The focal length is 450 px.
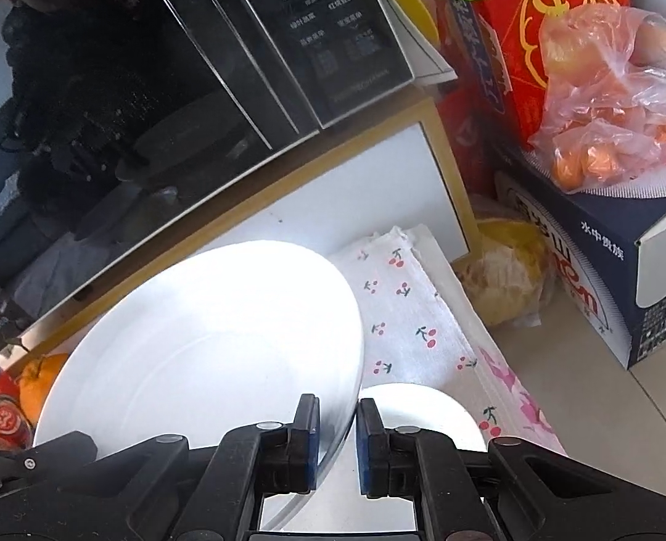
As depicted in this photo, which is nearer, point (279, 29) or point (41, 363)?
point (279, 29)

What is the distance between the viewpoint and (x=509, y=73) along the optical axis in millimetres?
443

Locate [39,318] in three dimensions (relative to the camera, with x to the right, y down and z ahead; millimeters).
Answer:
(-253, 38, 337)

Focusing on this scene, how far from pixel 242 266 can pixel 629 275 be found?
0.384 metres

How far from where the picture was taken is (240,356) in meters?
0.187

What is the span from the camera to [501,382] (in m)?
0.260

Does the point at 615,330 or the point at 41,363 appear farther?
the point at 615,330

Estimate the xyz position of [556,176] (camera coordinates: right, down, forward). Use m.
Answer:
(0.235, -0.102, 0.439)

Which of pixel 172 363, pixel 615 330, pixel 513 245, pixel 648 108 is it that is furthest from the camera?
pixel 513 245

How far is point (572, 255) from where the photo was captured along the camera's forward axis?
509 millimetres

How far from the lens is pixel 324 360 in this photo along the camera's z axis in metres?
0.164

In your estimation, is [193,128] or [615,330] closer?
[193,128]

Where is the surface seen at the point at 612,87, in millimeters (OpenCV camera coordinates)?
(272, -183, 367)

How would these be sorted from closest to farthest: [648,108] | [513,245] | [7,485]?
[7,485], [648,108], [513,245]

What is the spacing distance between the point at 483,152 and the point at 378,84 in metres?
0.405

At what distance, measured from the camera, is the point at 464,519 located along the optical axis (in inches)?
2.32

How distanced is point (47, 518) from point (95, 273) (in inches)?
12.48

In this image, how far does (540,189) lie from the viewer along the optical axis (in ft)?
1.617

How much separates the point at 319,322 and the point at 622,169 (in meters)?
0.369

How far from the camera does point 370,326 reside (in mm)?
334

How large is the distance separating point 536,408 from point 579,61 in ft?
1.146

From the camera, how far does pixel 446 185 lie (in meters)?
0.417

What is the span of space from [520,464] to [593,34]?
1.486 ft
